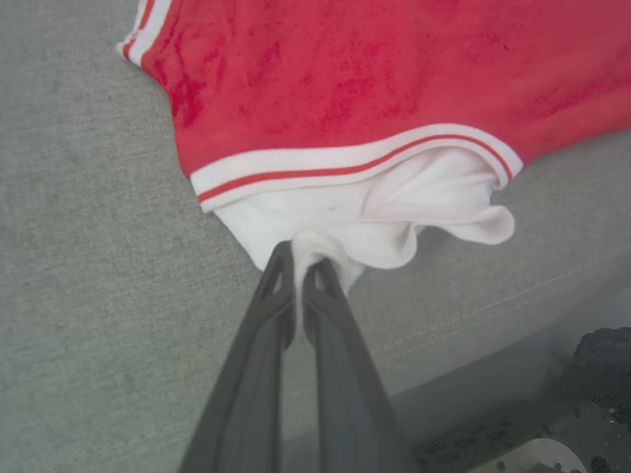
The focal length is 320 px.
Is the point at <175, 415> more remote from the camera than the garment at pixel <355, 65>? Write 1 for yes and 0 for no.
0
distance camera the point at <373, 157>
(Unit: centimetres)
~15.3 cm
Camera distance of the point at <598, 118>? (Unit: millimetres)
~178 mm
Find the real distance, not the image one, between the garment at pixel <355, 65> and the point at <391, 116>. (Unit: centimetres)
~3.6 cm
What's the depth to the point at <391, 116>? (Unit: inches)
~6.4 in
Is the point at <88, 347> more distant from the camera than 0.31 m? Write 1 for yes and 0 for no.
0
